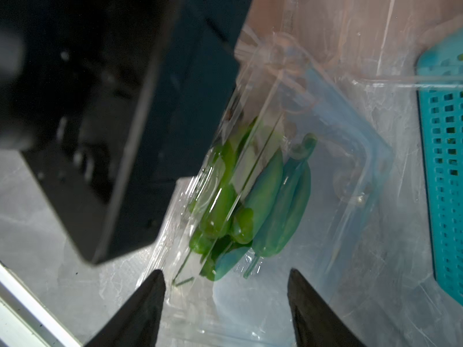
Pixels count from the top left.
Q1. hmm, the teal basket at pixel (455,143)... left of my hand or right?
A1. Hmm, right.

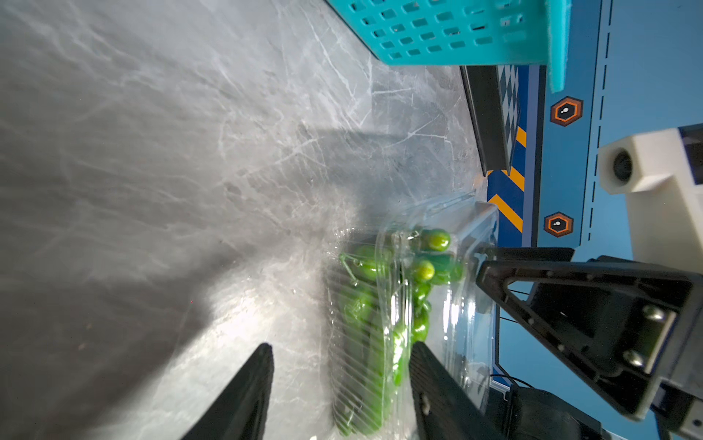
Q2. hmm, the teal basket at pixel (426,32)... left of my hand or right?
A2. Hmm, right.

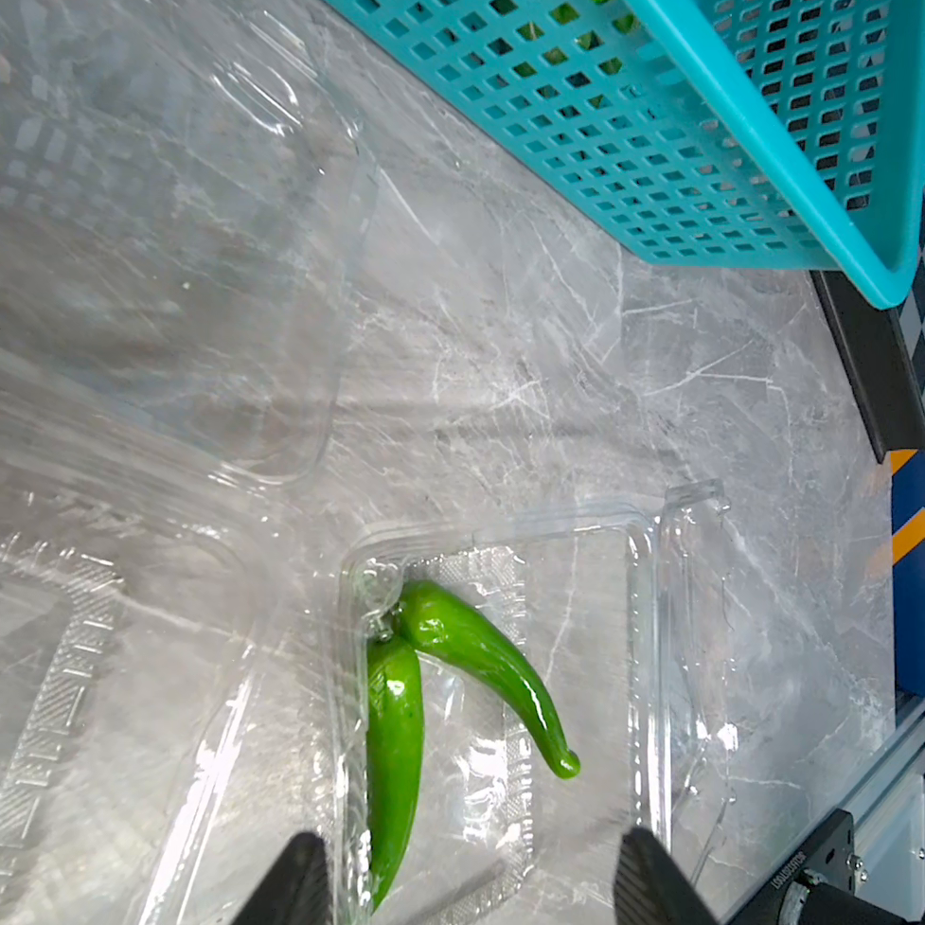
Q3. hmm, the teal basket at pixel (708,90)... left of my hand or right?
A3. Hmm, right.

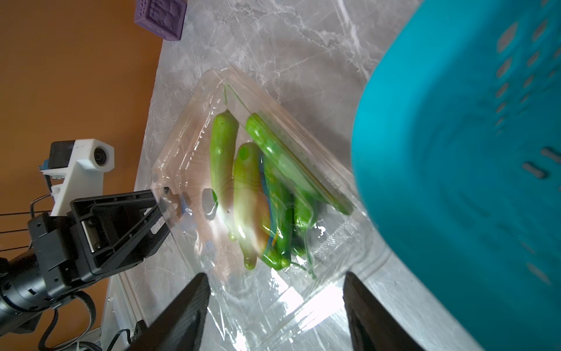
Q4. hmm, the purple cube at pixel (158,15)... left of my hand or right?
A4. Hmm, left.

